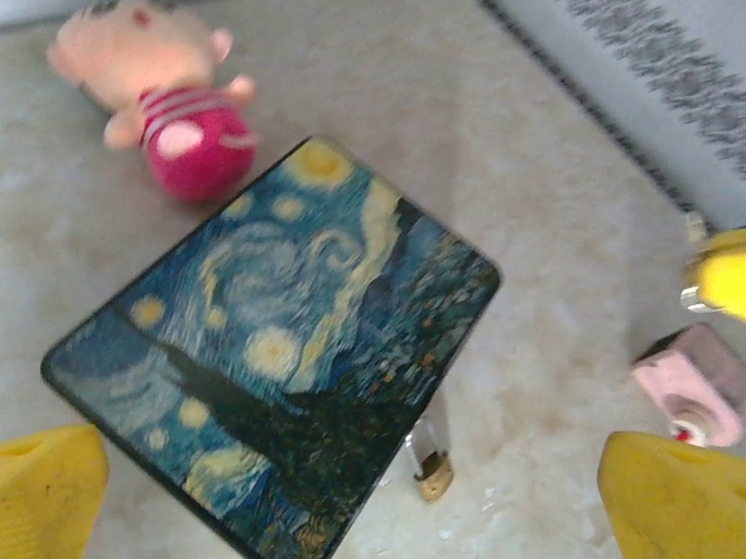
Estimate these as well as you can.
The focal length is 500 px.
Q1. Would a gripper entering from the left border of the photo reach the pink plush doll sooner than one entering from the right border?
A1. Yes

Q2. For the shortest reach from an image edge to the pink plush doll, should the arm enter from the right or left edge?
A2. Left

